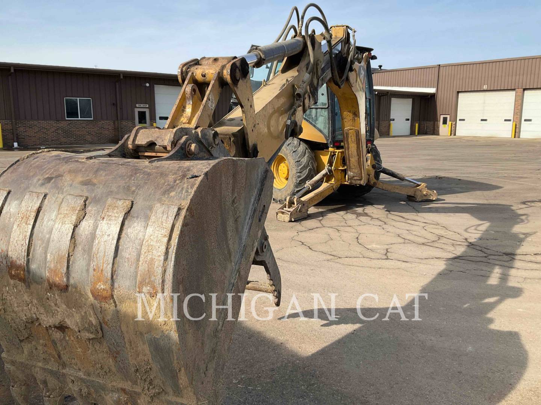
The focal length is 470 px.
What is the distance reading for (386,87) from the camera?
137 ft

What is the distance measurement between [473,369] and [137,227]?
245cm

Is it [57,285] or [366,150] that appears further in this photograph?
[366,150]

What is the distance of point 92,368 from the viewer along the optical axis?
1.96m

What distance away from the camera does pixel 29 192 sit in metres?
2.02

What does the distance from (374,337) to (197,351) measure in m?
2.00

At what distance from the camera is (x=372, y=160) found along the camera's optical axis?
7.84 metres

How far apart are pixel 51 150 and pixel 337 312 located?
256 cm

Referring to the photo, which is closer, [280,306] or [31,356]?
[31,356]

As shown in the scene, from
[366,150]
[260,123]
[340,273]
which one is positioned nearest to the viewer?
[260,123]

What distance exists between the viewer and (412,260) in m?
5.25

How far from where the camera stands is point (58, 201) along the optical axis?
1943mm

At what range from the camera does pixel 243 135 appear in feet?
8.88

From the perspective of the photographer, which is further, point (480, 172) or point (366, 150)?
point (480, 172)

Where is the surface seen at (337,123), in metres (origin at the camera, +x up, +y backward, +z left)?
(1.30, -7.75, -1.11)

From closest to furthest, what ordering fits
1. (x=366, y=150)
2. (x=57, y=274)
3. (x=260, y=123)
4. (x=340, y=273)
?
(x=57, y=274)
(x=260, y=123)
(x=340, y=273)
(x=366, y=150)

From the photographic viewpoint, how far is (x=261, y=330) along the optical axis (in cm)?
360

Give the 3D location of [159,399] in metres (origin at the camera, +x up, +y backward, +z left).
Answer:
(-0.78, -1.86, 0.44)

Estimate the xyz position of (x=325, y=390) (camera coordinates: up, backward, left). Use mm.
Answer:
(-1134, -2832, -331)

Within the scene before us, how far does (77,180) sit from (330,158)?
235 inches

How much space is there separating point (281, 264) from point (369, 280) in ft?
3.19

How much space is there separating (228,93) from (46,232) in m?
24.1

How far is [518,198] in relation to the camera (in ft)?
29.5
